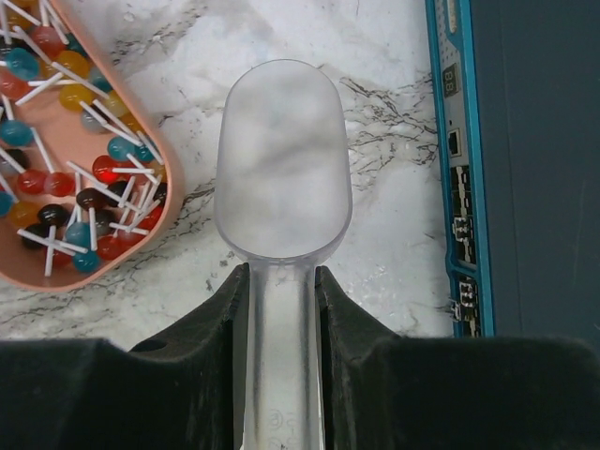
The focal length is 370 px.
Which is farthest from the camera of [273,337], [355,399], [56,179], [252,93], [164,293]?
[164,293]

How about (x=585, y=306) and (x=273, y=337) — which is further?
(x=585, y=306)

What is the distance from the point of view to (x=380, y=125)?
0.761ft

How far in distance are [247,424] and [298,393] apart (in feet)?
0.07

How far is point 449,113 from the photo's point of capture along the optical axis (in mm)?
221

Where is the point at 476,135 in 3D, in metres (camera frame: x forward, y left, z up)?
(0.193, -0.092, 0.049)

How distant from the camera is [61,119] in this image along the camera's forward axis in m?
0.20

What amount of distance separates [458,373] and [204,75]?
226 millimetres

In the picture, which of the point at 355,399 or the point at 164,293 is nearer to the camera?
the point at 355,399

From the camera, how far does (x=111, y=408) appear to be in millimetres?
40

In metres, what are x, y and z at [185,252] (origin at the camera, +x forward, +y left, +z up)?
(0.226, 0.073, -0.015)

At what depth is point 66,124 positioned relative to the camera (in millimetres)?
206

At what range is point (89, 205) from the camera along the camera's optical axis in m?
0.20

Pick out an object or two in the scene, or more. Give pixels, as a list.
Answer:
- empty clear scoop [282, 170]

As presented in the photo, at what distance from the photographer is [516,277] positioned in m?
0.20

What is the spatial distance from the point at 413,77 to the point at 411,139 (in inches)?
1.53

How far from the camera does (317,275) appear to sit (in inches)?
5.31

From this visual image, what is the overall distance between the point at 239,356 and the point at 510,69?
0.20 m
